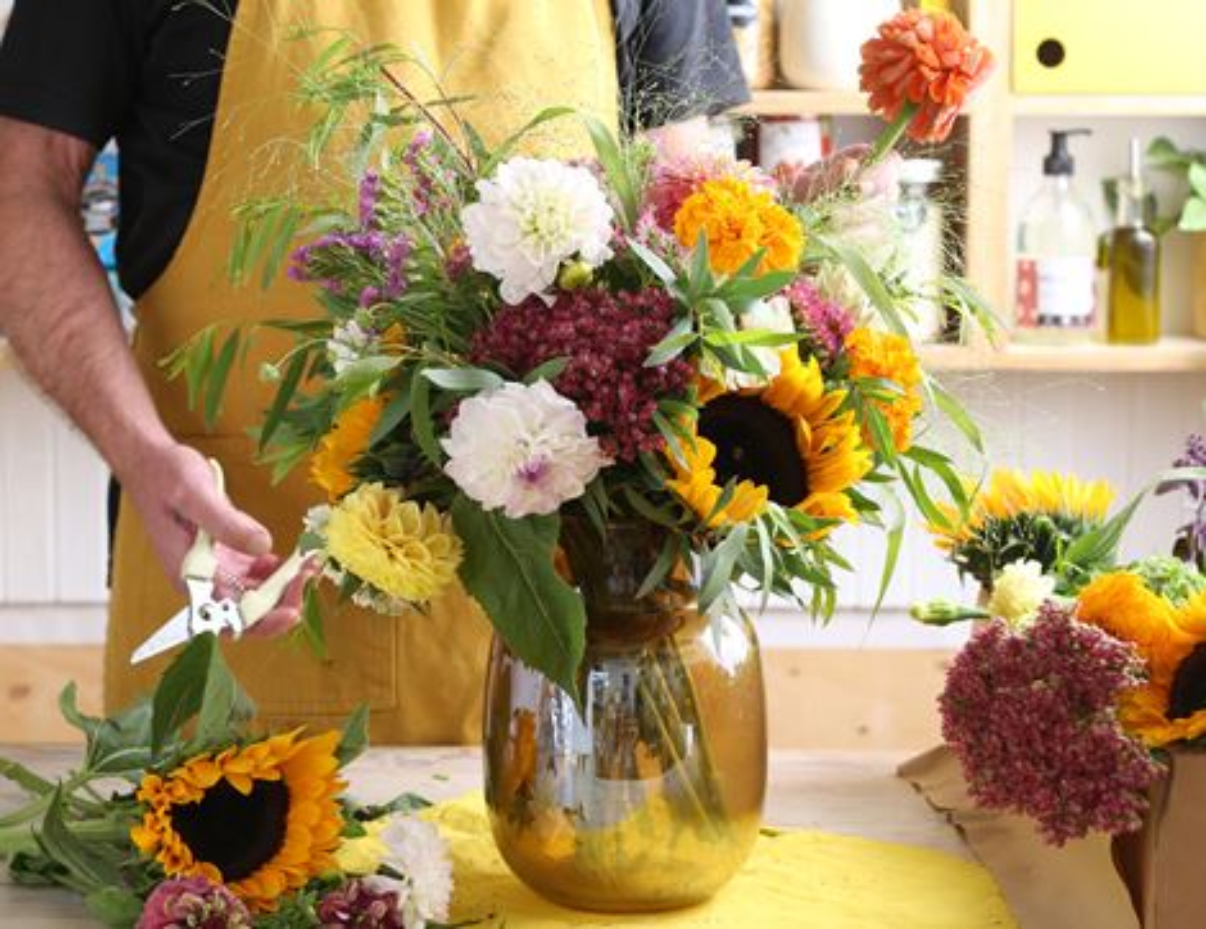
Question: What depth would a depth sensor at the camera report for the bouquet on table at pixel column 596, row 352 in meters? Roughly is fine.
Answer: Roughly 1.9 m.

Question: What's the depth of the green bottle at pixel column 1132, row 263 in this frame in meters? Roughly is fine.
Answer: Roughly 3.8 m.

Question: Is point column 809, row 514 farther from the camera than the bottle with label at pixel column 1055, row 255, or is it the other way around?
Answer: The bottle with label at pixel column 1055, row 255.

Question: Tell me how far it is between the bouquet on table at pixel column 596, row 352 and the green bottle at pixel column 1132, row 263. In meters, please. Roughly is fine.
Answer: Roughly 2.0 m.

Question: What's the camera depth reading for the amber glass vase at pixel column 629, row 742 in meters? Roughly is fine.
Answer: Roughly 2.0 m.

